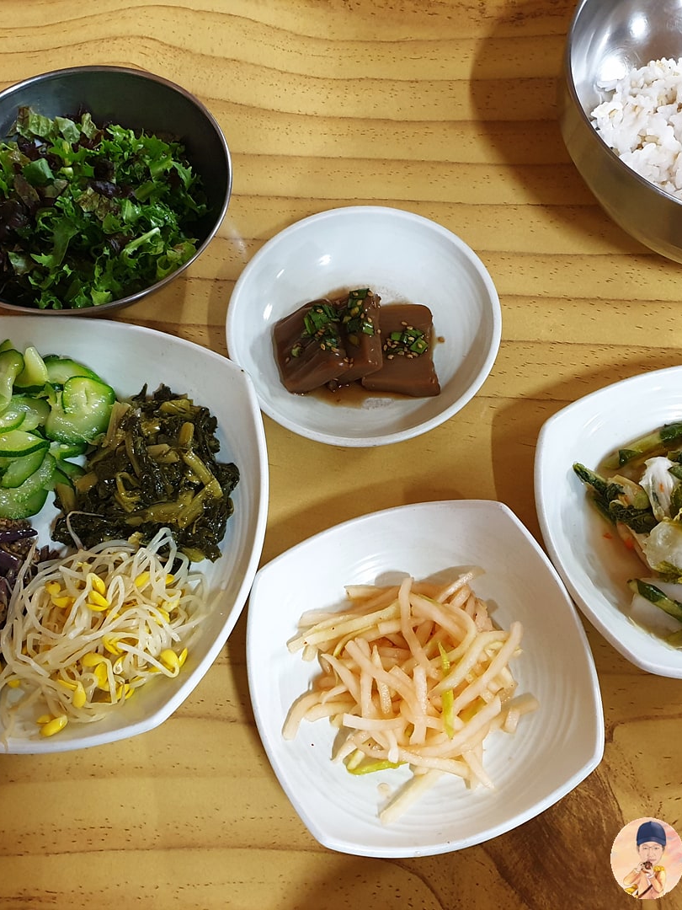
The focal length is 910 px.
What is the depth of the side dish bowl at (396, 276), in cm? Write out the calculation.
Edge pixels: (224, 326), (502, 326)
Physical size ≈ 14.3 cm
Size in the image = 502 − 224 = 278 px
Distance from the camera = focal length × physical size / size in the image = 910 × 14.3 / 278 = 46.8 cm
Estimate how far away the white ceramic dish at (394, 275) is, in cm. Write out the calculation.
Edge pixels: (224, 325), (502, 325)
Physical size ≈ 14.3 cm
Size in the image = 502 − 224 = 278 px
Distance from the camera = focal length × physical size / size in the image = 910 × 14.3 / 278 = 46.8 cm
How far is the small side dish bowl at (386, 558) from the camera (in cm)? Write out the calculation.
Edge pixels: (430, 501), (428, 856)
Physical size ≈ 15.6 cm
Size in the image = √((430 − 428)² + (856 − 501)²) = 355 px
Distance from the camera = focal length × physical size / size in the image = 910 × 15.6 / 355 = 40.0 cm
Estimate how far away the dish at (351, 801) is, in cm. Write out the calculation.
Edge pixels: (248, 678), (598, 678)
Physical size ≈ 15.4 cm
Size in the image = 598 − 248 = 350 px
Distance from the camera = focal length × physical size / size in the image = 910 × 15.4 / 350 = 40.0 cm
